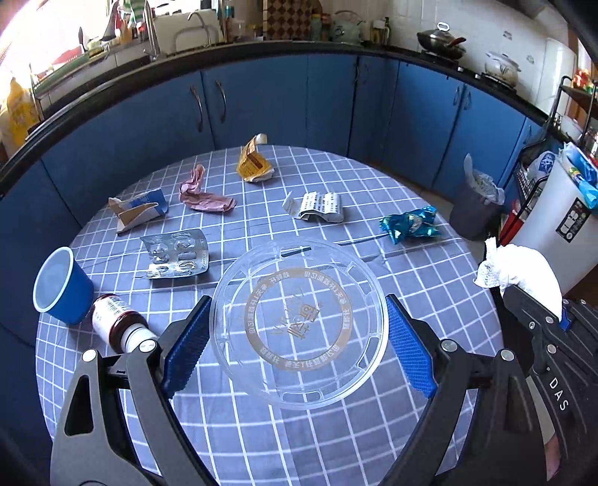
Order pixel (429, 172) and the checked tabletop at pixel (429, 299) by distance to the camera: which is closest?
the checked tabletop at pixel (429, 299)
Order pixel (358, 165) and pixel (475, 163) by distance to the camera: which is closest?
pixel (358, 165)
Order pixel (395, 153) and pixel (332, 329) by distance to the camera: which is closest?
pixel (332, 329)
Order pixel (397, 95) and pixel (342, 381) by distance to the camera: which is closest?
pixel (342, 381)
